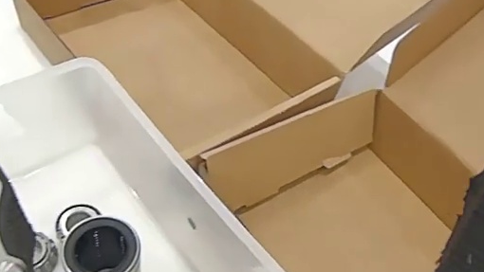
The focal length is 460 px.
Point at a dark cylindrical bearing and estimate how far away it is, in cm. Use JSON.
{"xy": [102, 254], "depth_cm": 32.5}
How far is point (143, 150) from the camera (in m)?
0.36
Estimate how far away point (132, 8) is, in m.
0.58
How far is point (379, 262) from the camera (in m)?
0.40
